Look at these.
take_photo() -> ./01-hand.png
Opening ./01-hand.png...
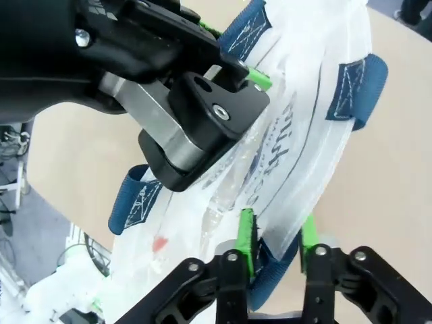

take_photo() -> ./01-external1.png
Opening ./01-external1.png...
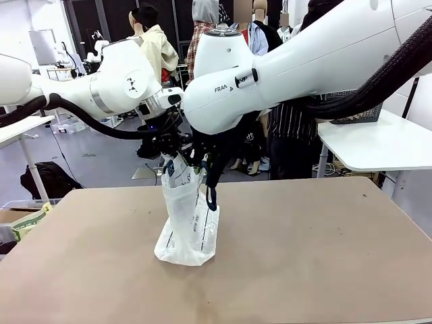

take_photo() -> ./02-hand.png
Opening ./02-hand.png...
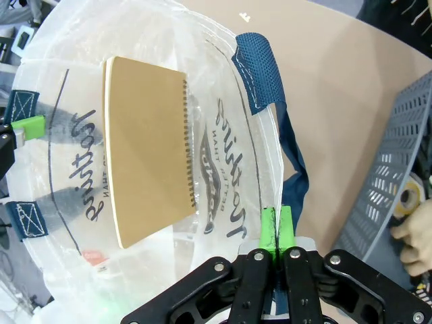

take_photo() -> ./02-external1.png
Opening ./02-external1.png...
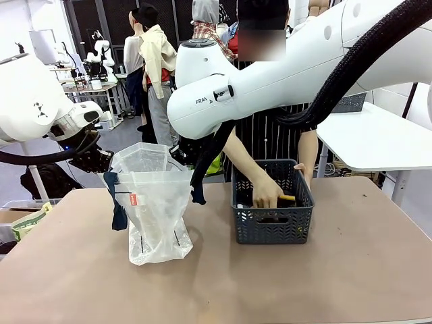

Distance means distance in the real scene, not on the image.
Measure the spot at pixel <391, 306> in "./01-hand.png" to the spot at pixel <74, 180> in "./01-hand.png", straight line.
About 48.9 cm, straight-line.

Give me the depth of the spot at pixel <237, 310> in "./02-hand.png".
Maybe 7.2 cm.

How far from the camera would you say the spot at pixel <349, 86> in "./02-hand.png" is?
That's 35.2 cm.

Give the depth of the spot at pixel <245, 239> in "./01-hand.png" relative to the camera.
Its depth is about 11.3 cm.

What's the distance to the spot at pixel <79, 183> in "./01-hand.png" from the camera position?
It's about 41.4 cm away.

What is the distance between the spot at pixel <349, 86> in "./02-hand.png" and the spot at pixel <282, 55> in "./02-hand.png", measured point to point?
They're about 12.6 cm apart.

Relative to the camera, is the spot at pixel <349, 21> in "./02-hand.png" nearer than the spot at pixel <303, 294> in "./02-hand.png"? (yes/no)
No

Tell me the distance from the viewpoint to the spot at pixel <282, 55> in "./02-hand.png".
It's 35.6 cm away.

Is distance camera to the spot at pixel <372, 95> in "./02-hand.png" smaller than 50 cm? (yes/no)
Yes

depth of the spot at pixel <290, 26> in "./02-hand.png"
I'd say 34.9 cm.

